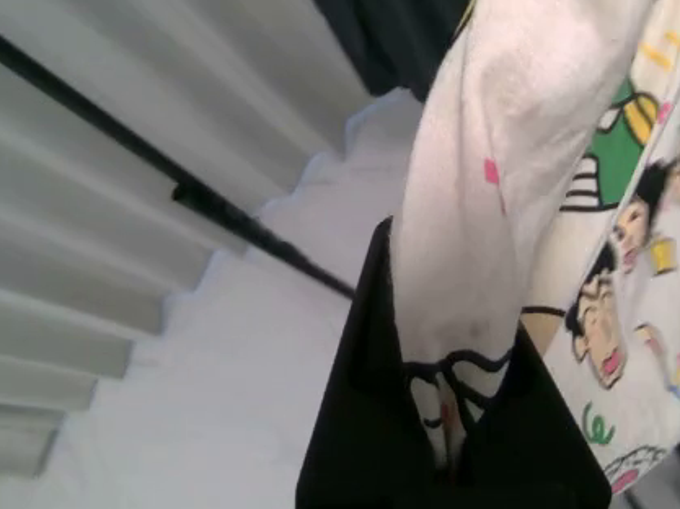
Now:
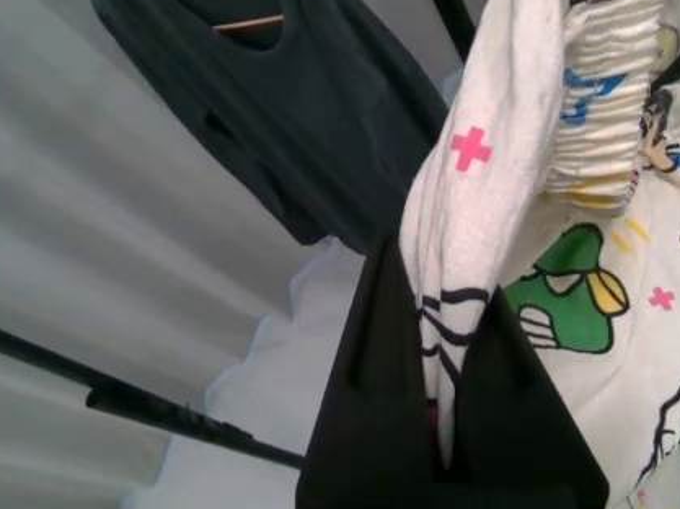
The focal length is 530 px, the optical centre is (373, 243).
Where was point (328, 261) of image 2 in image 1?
[388, 106]
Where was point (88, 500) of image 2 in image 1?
[137, 293]
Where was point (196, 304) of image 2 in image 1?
[253, 128]
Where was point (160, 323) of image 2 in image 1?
[217, 142]
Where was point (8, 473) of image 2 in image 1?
[70, 256]
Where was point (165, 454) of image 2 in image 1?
[207, 266]
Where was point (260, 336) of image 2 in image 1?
[309, 172]
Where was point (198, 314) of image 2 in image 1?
[254, 139]
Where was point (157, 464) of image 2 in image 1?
[199, 273]
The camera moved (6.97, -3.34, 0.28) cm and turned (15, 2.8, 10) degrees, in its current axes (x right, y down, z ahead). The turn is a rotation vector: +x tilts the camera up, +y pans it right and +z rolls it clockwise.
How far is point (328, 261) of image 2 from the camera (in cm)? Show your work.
Same point in image 1: (388, 106)
Lens distortion: small
With the camera's turn undone = (388, 106) rotated by (-15, -2.8, -10) degrees = (351, 249)
Disparity in x = 351 − 328 = 23 px
Pixels from centre = 351 − 373 = -22 px
Depth = (focal length × move right − pixels from centre × move ahead) ÷ disparity = (530 × 6.97 − (-22) × 0.28) ÷ 23 = (3694.1 − (-6.16)) ÷ 23 = 3700.26 ÷ 23 = 160.9 cm
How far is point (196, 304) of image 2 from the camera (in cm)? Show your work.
Same point in image 1: (253, 128)
Lens distortion: small
With the camera's turn undone = (253, 128) rotated by (-15, -2.8, -10) degrees = (222, 292)
Disparity in x = 222 − 196 = 26 px
Pixels from centre = 222 − 373 = -151 px
Depth = (focal length × move right − pixels from centre × move ahead) ÷ disparity = (530 × 6.97 − (-151) × 0.28) ÷ 26 = (3694.1 − (-42.28)) ÷ 26 = 3736.38 ÷ 26 = 143.7 cm
